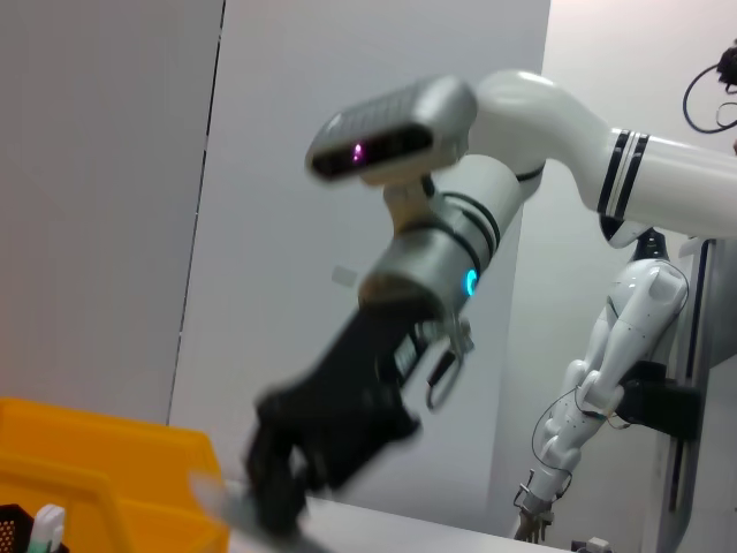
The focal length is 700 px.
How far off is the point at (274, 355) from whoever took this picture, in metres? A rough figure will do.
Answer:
The point at (274, 355) is at a depth of 0.85 meters.
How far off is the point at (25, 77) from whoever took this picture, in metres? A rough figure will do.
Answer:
The point at (25, 77) is at a depth of 0.66 meters.
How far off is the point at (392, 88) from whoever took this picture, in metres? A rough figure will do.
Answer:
The point at (392, 88) is at a depth of 0.84 meters.
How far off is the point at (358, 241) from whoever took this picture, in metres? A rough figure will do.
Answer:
The point at (358, 241) is at a depth of 0.84 meters.
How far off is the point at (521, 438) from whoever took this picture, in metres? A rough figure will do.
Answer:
The point at (521, 438) is at a depth of 2.46 meters.
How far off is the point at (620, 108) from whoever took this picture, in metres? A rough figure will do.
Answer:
The point at (620, 108) is at a depth of 2.39 meters.
